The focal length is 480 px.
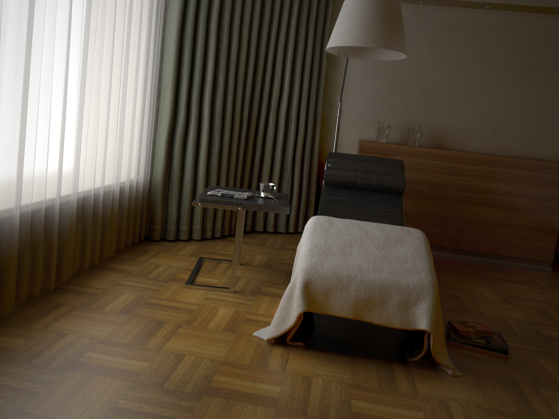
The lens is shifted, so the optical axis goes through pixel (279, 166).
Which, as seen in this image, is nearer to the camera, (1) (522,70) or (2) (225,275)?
(2) (225,275)

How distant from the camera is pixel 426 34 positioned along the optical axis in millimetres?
4371

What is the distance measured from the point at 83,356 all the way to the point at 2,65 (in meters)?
1.20

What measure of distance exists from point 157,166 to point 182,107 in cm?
47

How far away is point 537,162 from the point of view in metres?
3.91

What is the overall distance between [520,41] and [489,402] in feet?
11.2

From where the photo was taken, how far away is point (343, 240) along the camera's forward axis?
2307 mm

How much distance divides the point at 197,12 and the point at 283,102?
3.41 feet

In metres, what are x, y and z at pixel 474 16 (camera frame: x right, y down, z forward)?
(1.74, -1.33, 4.30)

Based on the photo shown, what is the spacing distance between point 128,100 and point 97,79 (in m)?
0.43

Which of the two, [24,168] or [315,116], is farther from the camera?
[315,116]

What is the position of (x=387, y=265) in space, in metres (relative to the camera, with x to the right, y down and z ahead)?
(0.48, 0.44, 2.16)

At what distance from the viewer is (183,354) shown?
198 cm

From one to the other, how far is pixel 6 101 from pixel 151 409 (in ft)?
4.40

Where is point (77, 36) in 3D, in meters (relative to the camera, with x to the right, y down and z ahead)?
(-1.00, -0.64, 2.38)

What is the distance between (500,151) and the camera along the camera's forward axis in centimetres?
436

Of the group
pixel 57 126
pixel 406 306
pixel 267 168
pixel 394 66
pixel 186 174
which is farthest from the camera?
pixel 394 66

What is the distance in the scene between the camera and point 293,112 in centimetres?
417

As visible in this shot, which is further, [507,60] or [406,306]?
[507,60]

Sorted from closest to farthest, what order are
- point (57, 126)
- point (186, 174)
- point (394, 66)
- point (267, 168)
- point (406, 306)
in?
point (406, 306)
point (57, 126)
point (186, 174)
point (267, 168)
point (394, 66)

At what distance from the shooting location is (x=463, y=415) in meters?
1.75

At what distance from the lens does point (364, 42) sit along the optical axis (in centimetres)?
246

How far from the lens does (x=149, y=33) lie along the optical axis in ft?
10.6
